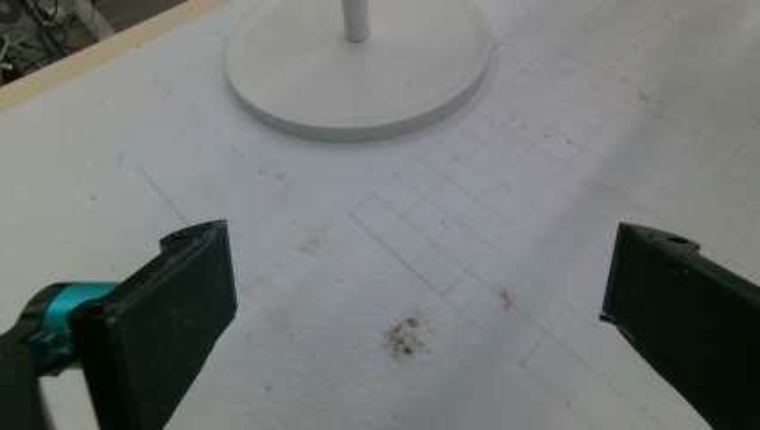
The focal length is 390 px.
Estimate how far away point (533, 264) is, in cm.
20.9
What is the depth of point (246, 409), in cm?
17.8
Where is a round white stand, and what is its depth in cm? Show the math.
Pixel: (336, 90)
Edge pixels: (228, 70), (484, 70)
Apparent size = 484 − 228 = 256 px
Real size ≈ 19.4 cm
Distance from the camera = focal length × real size ÷ apparent size = 390 × 19.4 ÷ 256 = 29.6 cm
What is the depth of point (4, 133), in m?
0.290
